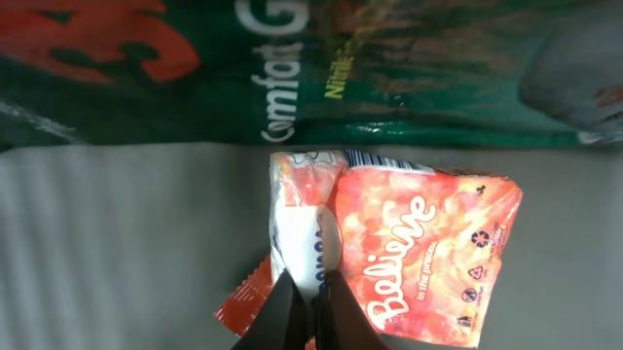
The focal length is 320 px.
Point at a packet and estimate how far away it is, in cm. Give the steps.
Location: (414, 238)
Edges: (270, 225), (500, 265)
Span in the image = √((500 − 270)² + (265 − 225)²) = 233 px
Physical span ≈ 6.6 cm
Depth = focal length × physical span / span in the image = 320 × 6.6 / 233 = 9.1 cm
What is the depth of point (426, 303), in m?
0.091
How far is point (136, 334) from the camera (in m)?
0.112
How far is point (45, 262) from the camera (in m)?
0.106
